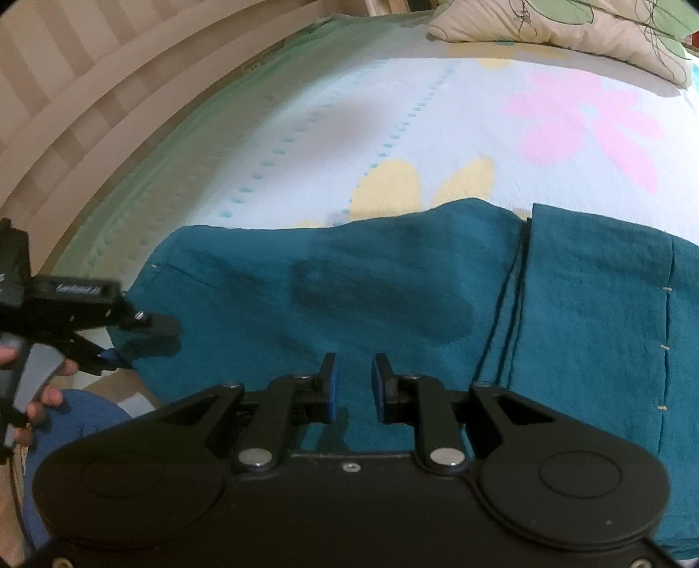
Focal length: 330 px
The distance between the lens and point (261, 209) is 35 cm.
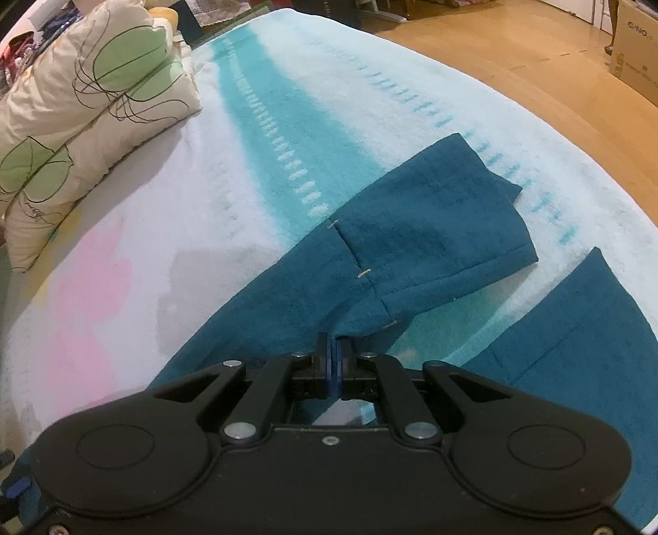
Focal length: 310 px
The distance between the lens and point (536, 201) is 19 cm.
